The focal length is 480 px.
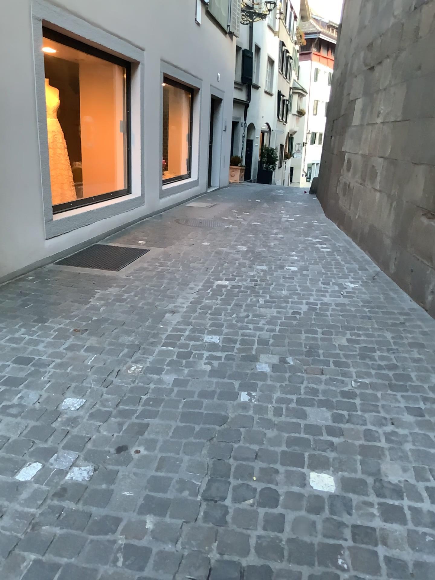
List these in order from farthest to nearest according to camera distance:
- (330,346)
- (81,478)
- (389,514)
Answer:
1. (330,346)
2. (81,478)
3. (389,514)

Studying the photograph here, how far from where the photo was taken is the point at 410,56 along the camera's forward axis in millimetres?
4383

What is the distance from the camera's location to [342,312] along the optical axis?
11.3 ft

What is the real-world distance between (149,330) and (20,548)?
1.70m

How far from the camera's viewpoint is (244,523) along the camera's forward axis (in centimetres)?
159

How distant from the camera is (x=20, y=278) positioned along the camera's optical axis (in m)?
4.00

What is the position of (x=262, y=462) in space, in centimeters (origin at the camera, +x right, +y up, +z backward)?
(18, -70, -188)

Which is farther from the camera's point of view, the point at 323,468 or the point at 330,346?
the point at 330,346

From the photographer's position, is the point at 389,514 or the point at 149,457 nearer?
the point at 389,514

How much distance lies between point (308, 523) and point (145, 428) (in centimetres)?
82

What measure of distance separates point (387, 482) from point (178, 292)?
7.83 ft

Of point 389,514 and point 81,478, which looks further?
point 81,478

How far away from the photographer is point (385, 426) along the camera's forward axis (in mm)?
2107

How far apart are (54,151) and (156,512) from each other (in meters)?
3.56

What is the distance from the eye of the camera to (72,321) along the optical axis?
3.18 m

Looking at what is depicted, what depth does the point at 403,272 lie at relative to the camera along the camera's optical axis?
4.08 metres

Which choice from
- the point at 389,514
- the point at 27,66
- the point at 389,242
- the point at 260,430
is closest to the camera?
the point at 389,514

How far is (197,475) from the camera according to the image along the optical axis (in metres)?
1.81

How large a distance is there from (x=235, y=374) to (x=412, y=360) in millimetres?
1014

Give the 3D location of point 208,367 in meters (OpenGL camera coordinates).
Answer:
(-0.05, -0.46, -2.66)

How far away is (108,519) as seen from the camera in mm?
1610

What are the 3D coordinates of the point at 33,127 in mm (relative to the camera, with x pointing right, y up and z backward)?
(-1466, 1258, -3865)

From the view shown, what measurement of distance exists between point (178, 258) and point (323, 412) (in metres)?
2.96
